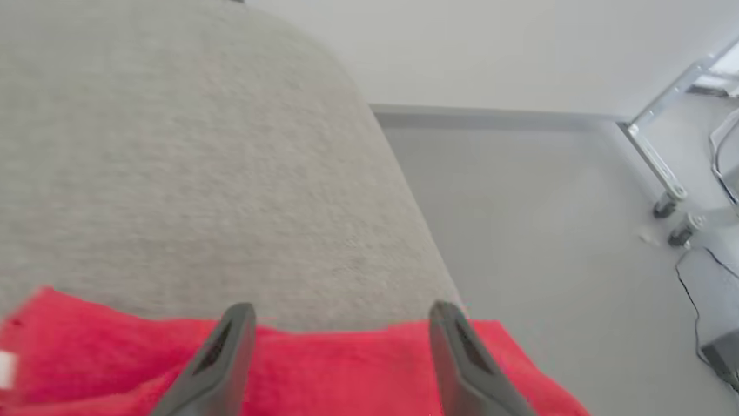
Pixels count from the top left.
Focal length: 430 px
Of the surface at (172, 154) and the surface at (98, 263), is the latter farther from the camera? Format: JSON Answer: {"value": false}
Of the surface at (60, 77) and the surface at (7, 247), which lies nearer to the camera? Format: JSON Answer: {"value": "surface at (7, 247)"}
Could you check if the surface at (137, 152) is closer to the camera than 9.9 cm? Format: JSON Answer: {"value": false}
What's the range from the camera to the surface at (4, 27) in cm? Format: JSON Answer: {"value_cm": 20.9}
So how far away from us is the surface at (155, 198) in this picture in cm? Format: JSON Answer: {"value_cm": 18.2}
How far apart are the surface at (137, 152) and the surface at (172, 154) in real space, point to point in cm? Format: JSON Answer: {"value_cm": 1.5}
